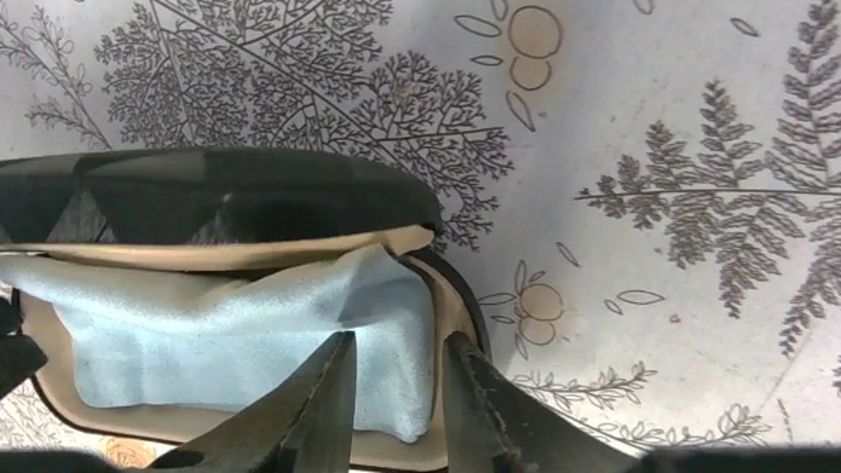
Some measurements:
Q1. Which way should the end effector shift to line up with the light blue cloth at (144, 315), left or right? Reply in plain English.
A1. To grasp the light blue cloth at (144, 315), the jaws have to slide left.

